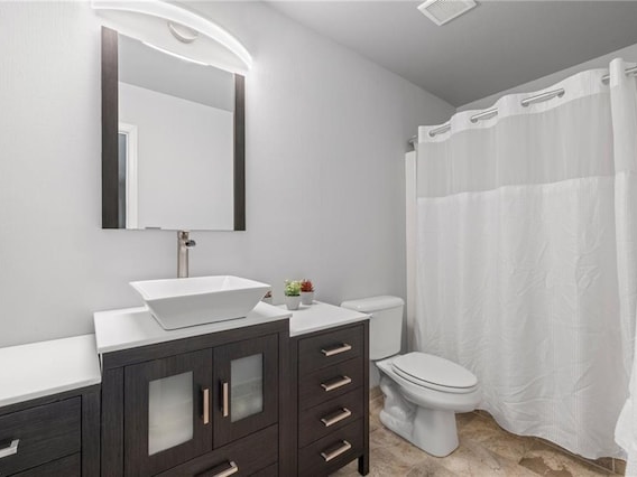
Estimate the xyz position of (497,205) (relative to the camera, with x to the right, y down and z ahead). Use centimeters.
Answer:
(110, -20, 200)

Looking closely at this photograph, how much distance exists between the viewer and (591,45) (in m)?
2.12

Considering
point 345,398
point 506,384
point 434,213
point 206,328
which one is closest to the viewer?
point 206,328

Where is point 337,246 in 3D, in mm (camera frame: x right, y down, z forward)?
(122, 56, 2144)

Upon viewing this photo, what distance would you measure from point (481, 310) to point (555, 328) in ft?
1.36

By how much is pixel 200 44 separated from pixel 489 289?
2119 mm

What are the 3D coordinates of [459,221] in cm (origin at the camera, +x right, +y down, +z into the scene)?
(96, -12, 221)

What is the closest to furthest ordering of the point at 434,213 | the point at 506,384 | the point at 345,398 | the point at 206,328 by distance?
the point at 206,328
the point at 345,398
the point at 506,384
the point at 434,213

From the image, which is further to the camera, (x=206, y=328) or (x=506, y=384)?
(x=506, y=384)

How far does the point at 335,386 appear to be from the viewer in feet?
4.77

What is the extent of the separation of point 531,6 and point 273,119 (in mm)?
1545

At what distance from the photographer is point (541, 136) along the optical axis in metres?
1.85

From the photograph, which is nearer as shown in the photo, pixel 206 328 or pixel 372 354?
pixel 206 328

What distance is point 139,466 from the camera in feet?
3.21

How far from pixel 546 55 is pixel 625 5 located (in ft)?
1.62

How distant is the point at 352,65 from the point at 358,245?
49.2 inches

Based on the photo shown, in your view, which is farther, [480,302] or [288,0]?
[480,302]

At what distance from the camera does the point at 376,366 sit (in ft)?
7.50

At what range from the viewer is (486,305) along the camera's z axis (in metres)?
2.08

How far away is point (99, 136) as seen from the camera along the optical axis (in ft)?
4.35

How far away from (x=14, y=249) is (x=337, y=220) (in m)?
1.57

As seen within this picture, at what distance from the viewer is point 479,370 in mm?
2100

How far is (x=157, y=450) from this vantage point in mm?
1018
